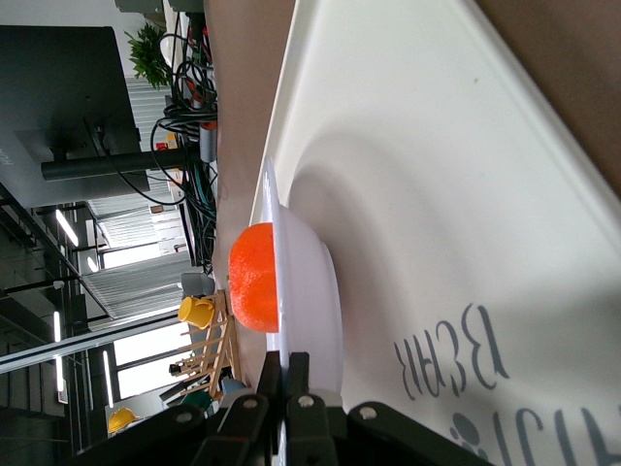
Prompt: is the orange seen at (254,277) more distant from the lens than the plate seen at (310,282)
Return a boolean.
Response: True

Prompt: Can you tell me which is farther away, the spot at pixel (491,303) or the spot at pixel (503,58)? Use a full sentence.
Response: Comparing the spot at pixel (491,303) with the spot at pixel (503,58), the object at greater depth is the spot at pixel (491,303).

Prompt: Which has the larger depth value, the spot at pixel (322,75) or the spot at pixel (569,249)? Use a full sentence.
Response: Between the spot at pixel (322,75) and the spot at pixel (569,249), the one lying at greater depth is the spot at pixel (322,75).

Prompt: How far is the orange seen at (254,277) from the plate seen at (310,282)? Use a full sentence.
Response: The Euclidean distance from the orange seen at (254,277) to the plate seen at (310,282) measures 4.8cm.

Prompt: Work out how much farther the spot at pixel (182,66) lies from the camera than the spot at pixel (586,93) does. Use a full sentence.
Response: Along the optical axis, the spot at pixel (182,66) is offset behind the spot at pixel (586,93) by 58.5cm.

Prompt: What's the distance to the spot at pixel (345,371) from the camera position? Use a full sentence.
Response: The depth of the spot at pixel (345,371) is 27.2cm.

Prompt: Give me the direct distance from the spot at pixel (345,371) to the spot at pixel (569,249). Use a full sentence.
Response: The spot at pixel (345,371) and the spot at pixel (569,249) sit about 20.2cm from each other.

